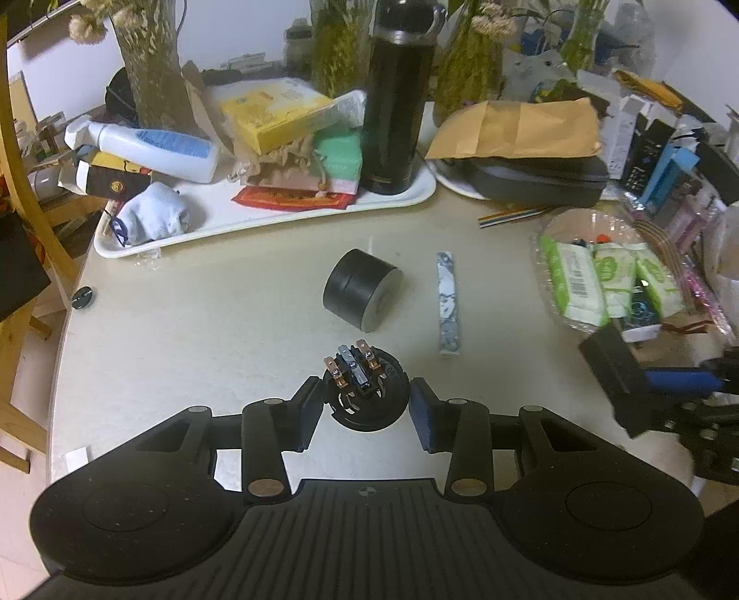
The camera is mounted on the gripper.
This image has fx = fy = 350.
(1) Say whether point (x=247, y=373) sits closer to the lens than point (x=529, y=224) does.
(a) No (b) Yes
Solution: (b)
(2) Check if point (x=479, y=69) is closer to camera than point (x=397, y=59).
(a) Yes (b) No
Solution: (b)
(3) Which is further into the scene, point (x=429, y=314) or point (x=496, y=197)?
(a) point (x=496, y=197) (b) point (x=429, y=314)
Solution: (a)
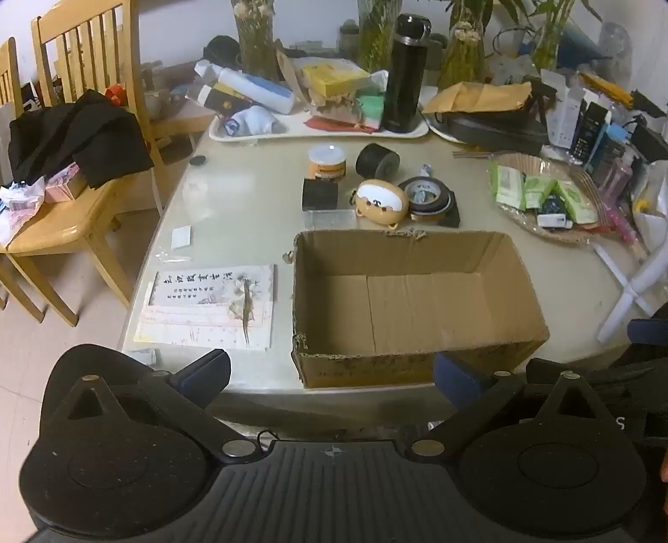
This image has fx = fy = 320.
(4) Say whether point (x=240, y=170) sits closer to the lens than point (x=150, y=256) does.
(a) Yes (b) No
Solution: (b)
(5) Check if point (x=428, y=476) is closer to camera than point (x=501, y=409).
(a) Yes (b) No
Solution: (a)
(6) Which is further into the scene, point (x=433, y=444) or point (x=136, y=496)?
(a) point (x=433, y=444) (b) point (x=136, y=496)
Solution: (a)
